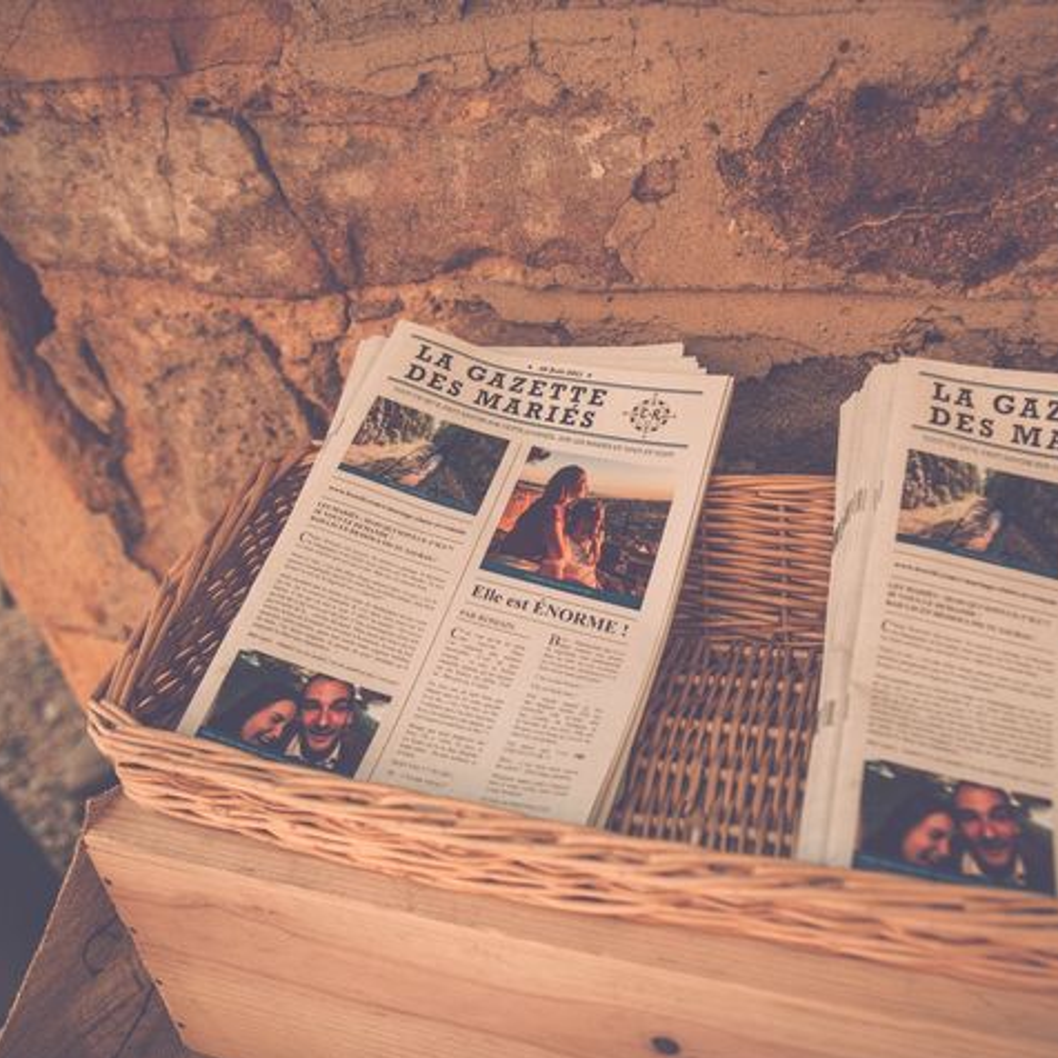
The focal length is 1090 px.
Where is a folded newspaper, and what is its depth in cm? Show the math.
Pixel: (474, 572)
Endpoints: (301, 763), (679, 345)
Size in pixels = √((679 − 301)² + (763 − 345)²) = 564 px
Real size ≈ 31.0 cm
Distance from the camera = focal length × real size ÷ size in pixels = 1090 × 31.0 ÷ 564 = 59.9 cm
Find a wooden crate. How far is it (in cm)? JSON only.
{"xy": [623, 903], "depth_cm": 46.8}
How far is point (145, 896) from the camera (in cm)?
53.7
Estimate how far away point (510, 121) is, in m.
0.67
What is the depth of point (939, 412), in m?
0.59
